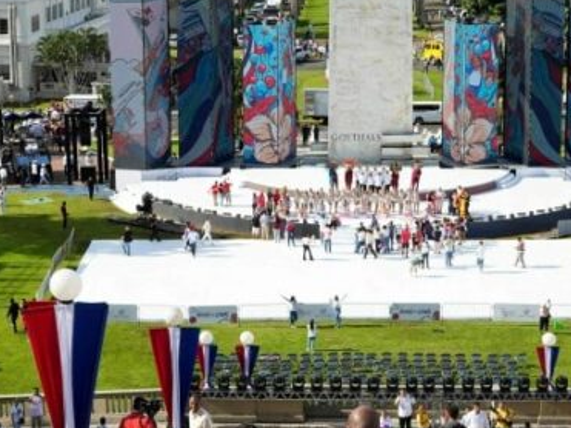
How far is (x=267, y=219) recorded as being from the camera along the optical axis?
57213 millimetres

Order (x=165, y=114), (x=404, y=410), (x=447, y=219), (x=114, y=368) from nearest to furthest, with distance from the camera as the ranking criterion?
(x=404, y=410), (x=114, y=368), (x=447, y=219), (x=165, y=114)

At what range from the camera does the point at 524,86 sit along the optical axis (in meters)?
67.2

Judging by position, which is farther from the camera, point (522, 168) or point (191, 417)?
point (522, 168)

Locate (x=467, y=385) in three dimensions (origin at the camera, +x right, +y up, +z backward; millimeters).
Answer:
(3883, -3666, -36908)

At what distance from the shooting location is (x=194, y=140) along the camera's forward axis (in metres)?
67.7

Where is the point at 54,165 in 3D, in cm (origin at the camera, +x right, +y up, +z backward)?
(-963, 202, -7261)

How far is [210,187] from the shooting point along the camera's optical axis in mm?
63757

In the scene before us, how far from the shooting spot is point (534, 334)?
4452cm

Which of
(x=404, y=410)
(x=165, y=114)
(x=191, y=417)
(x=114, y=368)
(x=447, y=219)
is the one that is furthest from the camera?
(x=165, y=114)

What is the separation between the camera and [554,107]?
219ft

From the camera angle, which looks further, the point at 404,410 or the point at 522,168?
the point at 522,168

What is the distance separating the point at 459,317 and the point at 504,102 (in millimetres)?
25276

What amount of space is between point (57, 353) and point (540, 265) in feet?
109

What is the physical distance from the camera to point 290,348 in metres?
43.0

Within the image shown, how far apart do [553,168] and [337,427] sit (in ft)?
116

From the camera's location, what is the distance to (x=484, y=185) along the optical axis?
6297cm

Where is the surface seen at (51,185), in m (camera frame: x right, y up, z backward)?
(-9.09, 1.10, -67.56)

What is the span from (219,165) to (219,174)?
1.21 metres

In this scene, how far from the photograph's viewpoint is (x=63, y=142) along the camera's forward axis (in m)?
75.9

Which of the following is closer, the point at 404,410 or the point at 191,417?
the point at 191,417

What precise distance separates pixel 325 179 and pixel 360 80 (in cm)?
570

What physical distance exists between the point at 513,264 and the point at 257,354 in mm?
16193
